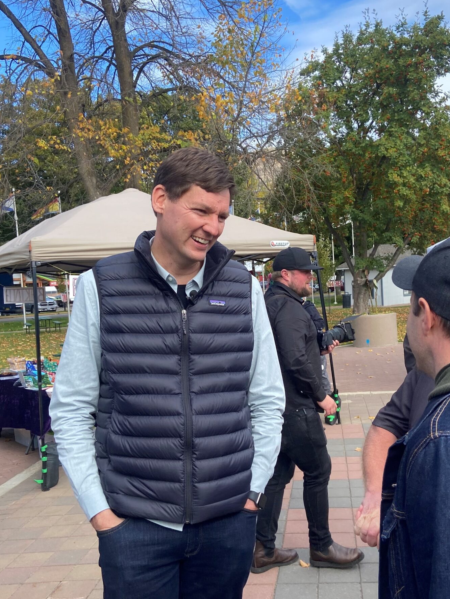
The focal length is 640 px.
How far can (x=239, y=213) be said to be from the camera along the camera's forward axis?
1617 cm

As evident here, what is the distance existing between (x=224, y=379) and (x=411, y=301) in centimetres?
78

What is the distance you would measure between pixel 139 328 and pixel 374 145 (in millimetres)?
22746

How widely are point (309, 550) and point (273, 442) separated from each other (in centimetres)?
218

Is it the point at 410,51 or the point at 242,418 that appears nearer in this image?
the point at 242,418

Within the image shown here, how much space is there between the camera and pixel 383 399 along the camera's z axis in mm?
8973

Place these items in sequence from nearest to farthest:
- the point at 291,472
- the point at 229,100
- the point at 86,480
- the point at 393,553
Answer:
the point at 393,553 → the point at 86,480 → the point at 291,472 → the point at 229,100

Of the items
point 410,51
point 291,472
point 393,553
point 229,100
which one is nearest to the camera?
point 393,553

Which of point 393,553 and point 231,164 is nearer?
point 393,553

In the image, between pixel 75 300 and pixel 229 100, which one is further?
pixel 229 100

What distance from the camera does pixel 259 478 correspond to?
1.99m

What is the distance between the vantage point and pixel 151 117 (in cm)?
1743

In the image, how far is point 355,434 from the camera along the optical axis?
22.9ft

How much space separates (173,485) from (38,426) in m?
5.61

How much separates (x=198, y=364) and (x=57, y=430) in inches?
18.3

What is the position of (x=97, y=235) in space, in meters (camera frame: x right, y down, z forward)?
(-1.31, -0.66, 6.67)

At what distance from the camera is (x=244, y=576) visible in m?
1.93

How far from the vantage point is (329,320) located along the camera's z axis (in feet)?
86.1

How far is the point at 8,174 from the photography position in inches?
685

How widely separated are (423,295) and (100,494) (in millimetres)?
1128

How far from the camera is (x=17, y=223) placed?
19812 millimetres

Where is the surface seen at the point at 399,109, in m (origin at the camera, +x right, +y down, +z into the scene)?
(6.44, -7.02, 23.49)

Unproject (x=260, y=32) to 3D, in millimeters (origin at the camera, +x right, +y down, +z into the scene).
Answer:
(737, -5485, 13324)
